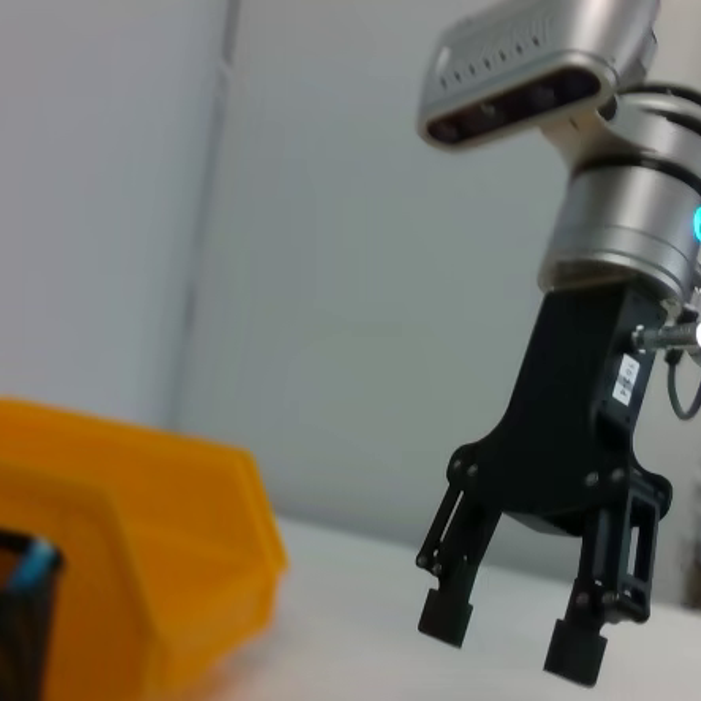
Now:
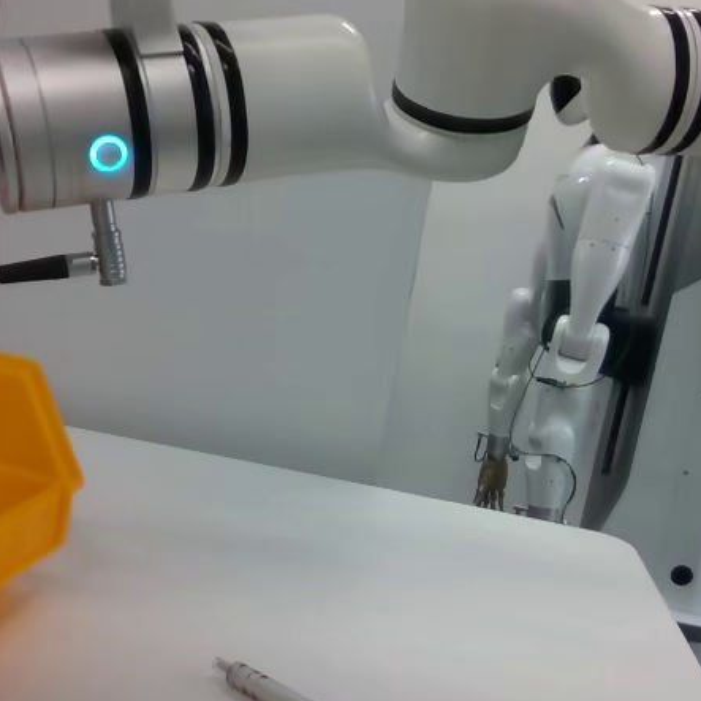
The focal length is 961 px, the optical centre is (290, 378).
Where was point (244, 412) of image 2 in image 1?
hidden
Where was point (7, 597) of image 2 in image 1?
[216, 674]
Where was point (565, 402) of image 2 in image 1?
out of view
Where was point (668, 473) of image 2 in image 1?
out of view
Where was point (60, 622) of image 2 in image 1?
out of view
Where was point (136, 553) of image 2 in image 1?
[334, 640]
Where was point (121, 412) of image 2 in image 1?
[316, 502]
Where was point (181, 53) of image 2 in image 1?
moved
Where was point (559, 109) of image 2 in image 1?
out of view
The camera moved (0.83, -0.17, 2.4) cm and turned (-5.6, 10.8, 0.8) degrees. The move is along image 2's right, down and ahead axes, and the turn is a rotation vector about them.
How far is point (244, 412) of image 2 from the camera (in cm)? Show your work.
Same point in image 1: hidden, so can't triangulate
Estimated depth ~ 85.2 cm
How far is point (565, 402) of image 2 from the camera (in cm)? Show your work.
Same point in image 1: out of view, so can't triangulate
Estimated depth ~ 175.1 cm
